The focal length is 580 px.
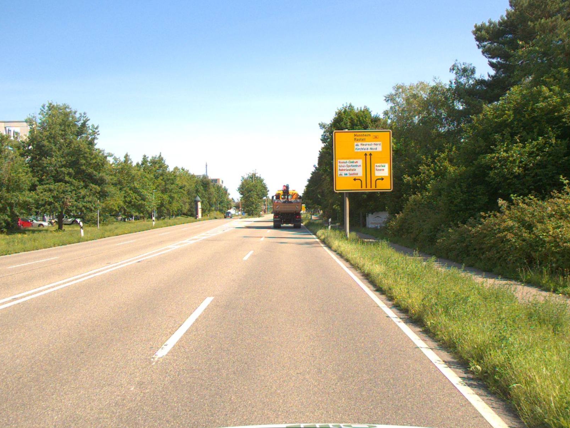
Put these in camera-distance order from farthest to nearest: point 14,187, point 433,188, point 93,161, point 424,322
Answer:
point 93,161
point 14,187
point 433,188
point 424,322

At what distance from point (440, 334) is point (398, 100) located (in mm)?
42670

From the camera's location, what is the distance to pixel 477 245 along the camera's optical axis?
1727cm

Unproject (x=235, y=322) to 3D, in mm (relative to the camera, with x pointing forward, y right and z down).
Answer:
(7811, -667, 1404)

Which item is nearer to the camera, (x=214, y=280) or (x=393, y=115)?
(x=214, y=280)

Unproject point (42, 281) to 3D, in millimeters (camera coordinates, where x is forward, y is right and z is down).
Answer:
(12816, -5340, 1407)

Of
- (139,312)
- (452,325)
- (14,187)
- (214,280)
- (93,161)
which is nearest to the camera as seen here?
(452,325)

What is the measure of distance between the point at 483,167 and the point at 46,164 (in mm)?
44591

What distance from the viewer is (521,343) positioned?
5199 millimetres

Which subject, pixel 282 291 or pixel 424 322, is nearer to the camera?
pixel 424 322

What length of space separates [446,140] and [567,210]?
90.3 ft

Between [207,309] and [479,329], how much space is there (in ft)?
13.6

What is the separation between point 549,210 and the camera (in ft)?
47.5

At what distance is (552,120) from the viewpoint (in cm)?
2095

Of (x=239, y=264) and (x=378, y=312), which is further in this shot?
(x=239, y=264)

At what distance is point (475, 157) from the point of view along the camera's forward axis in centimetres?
2259

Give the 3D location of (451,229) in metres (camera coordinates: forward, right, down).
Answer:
(20.31, 5.93, 0.51)

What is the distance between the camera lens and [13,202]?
4191 centimetres

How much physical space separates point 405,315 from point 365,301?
4.60ft

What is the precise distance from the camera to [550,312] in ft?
23.8

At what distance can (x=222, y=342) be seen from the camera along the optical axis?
6.76 meters

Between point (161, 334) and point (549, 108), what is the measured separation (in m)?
17.7

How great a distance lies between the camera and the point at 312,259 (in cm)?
1786
